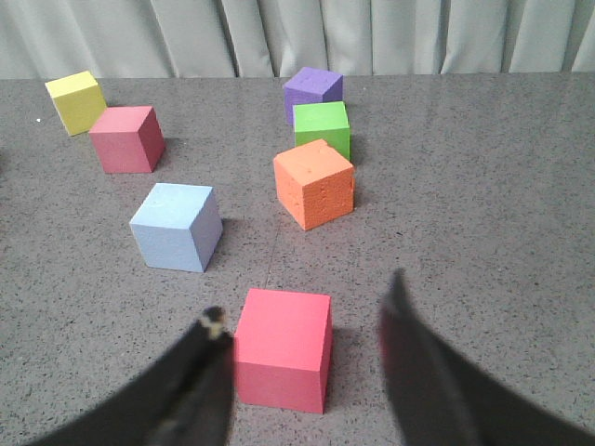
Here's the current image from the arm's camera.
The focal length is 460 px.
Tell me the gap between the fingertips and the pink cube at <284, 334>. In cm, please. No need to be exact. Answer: Around 20 cm
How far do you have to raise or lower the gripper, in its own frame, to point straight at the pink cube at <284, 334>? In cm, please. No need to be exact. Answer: Down by 12 cm
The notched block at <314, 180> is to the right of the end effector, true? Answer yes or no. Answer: Yes
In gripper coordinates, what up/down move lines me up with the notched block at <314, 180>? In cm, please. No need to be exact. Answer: Down by 5 cm
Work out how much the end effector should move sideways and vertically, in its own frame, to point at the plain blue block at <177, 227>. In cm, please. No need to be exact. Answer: Left by 11 cm, then down by 8 cm
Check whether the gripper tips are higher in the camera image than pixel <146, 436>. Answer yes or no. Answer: Yes
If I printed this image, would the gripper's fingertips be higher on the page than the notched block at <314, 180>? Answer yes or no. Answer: No
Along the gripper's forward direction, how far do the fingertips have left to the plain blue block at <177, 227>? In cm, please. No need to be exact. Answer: Around 28 cm
